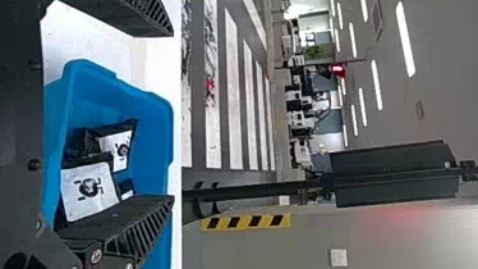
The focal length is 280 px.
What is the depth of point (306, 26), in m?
8.241
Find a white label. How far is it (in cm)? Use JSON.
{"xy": [115, 142], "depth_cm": 42.5}
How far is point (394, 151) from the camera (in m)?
1.708
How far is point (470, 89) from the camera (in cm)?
281.9
